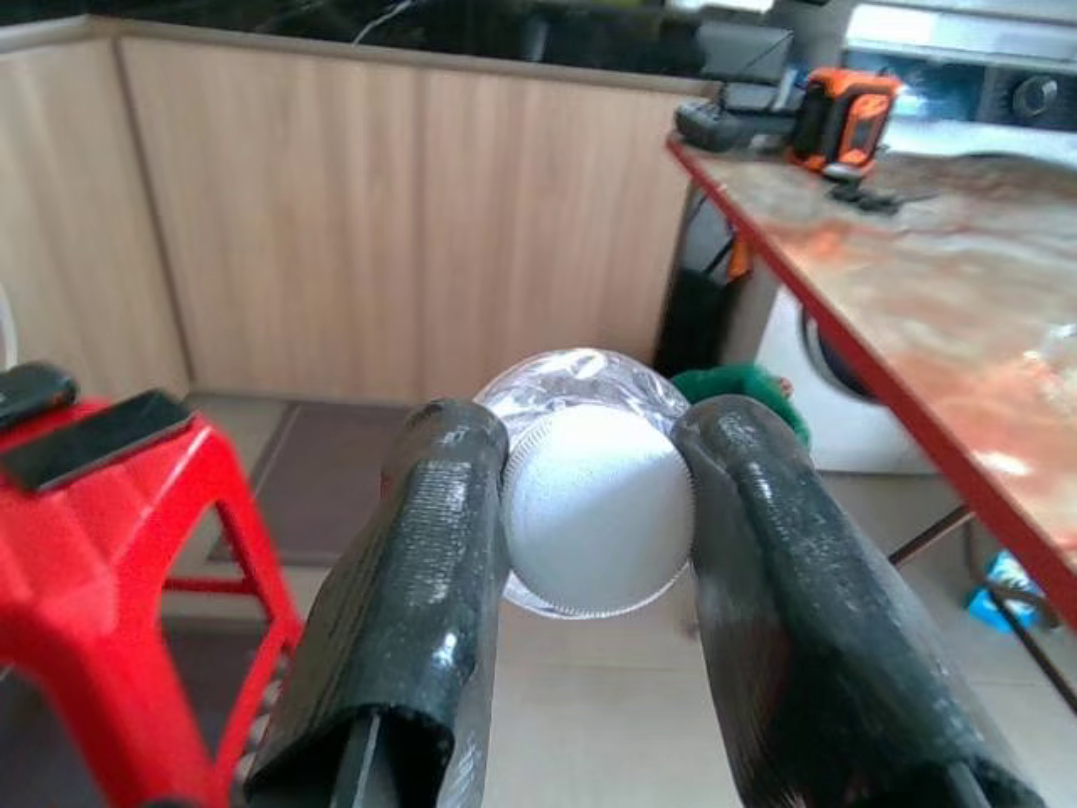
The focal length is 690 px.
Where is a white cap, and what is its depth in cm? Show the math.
Location: (596, 497)
Endpoints: (598, 406), (598, 615)
Size in pixels = 615 - 406 = 209 px
Actual size: about 2.8 cm
Depth = focal length * actual size / size in pixels = 690 * 2.8 / 209 = 9.2 cm
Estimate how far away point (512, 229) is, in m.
1.203
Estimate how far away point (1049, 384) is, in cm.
39.7
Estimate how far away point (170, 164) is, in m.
1.143
